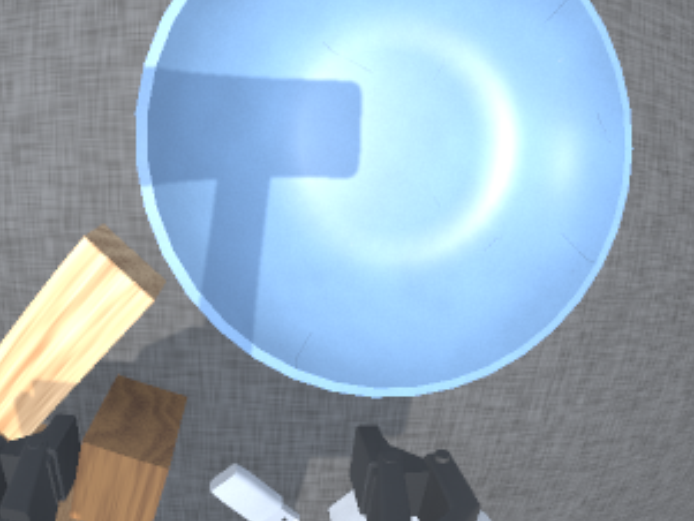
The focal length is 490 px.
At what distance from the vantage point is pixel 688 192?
177 millimetres

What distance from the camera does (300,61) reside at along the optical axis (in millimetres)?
136

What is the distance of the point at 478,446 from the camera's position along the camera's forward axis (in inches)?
7.47

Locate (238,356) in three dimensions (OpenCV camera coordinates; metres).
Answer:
(-0.036, 0.032, 0.162)

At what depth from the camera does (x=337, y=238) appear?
15.2 centimetres

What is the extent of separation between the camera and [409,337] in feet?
0.493

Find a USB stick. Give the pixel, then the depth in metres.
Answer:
(252,499), 0.170 metres

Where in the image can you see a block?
(63, 333)

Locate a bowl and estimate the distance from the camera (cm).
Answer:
(383,139), 14.7 cm

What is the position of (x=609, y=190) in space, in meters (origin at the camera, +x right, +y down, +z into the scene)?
(0.081, -0.021, 0.137)

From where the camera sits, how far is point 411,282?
0.157 metres

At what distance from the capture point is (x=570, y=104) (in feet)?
0.460

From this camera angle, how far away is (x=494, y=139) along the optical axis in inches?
6.01
